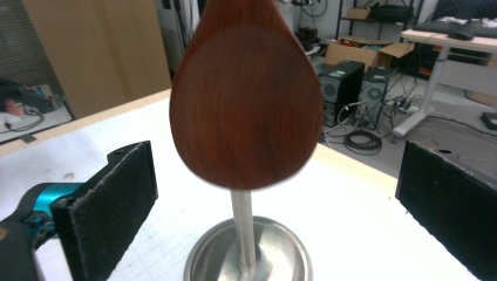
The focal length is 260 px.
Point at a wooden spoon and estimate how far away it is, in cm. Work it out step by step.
Position in the image: (245, 110)
Opposite edges: (171, 94), (320, 94)
Span in the image = 320 - 171 = 149 px
True span ≈ 6.9 cm
Depth = focal length * true span / span in the image = 260 * 6.9 / 149 = 12.0 cm
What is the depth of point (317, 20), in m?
3.29
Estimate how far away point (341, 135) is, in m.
1.72
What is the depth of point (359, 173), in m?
0.42
